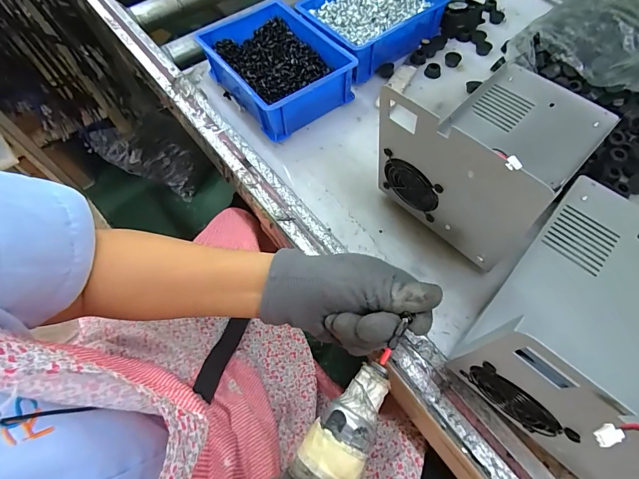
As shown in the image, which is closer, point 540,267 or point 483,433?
point 483,433

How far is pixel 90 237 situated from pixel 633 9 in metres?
0.741

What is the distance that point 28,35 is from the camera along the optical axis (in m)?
0.893

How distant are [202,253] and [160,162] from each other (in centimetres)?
117.4

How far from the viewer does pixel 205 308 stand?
0.325 m

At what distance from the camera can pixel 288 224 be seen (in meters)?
0.425

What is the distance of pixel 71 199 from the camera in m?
0.304

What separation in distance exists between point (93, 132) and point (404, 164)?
4.029ft

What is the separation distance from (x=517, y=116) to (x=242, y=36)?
1.343 feet

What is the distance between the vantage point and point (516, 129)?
1.424 ft

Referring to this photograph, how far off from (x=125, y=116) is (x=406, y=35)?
3.532 ft

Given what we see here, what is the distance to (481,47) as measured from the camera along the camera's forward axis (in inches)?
21.61

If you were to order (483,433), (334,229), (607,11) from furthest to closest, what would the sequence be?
1. (607,11)
2. (334,229)
3. (483,433)

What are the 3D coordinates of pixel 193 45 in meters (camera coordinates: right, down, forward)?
(-0.220, -0.340, 0.628)

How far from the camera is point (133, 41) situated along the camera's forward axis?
1.987 ft

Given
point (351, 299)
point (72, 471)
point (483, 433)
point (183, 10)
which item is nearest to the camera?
point (72, 471)

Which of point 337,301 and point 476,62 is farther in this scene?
point 476,62

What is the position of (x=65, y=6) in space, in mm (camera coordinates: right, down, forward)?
(-650, -600, 933)

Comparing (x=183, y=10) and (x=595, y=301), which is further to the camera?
(x=183, y=10)

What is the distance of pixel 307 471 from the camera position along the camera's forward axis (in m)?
0.234

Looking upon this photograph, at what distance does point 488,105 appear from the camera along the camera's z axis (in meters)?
0.454

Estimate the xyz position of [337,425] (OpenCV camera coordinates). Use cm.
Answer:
(1.2, 11.9, 24.2)

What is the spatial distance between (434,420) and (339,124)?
37.4 centimetres
